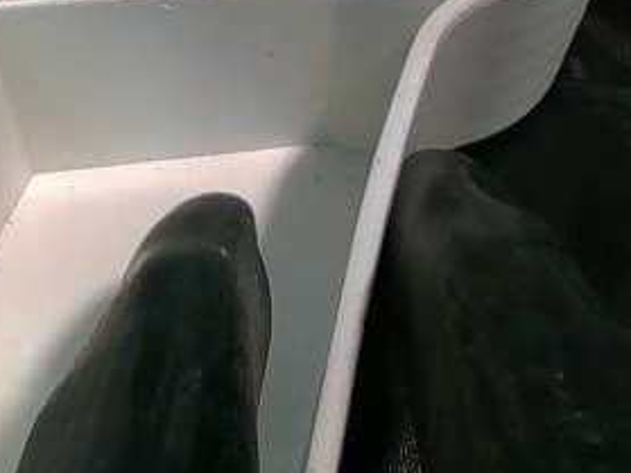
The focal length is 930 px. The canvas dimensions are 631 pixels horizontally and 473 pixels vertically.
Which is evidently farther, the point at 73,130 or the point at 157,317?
the point at 73,130

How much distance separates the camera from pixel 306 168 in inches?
4.97

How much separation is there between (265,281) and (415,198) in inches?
0.66

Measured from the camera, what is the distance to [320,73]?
0.388 feet

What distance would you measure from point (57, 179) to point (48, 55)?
22mm

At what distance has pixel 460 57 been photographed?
0.349 feet

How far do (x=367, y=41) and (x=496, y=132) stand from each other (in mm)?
25

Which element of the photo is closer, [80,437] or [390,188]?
[80,437]

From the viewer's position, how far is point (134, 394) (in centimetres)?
6.5

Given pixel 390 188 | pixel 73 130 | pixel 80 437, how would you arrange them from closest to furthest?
pixel 80 437
pixel 390 188
pixel 73 130

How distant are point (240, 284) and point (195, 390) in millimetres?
14

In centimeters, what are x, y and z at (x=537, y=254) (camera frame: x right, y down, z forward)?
(1.8, 0.1, 7.7)

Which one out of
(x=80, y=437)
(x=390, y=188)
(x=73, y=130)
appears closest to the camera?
(x=80, y=437)

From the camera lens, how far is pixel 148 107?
0.123m

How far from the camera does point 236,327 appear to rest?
7.3 cm

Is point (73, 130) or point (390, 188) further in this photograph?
point (73, 130)

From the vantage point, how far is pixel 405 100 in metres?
0.098

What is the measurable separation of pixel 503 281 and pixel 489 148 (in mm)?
57

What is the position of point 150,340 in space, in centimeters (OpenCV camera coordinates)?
(-1.2, 0.8, 6.9)

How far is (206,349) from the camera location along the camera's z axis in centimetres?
6.9

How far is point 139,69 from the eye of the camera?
0.385ft

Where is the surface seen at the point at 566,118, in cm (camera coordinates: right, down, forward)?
(3.4, -1.6, 12.7)

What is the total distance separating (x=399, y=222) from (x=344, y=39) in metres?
0.032
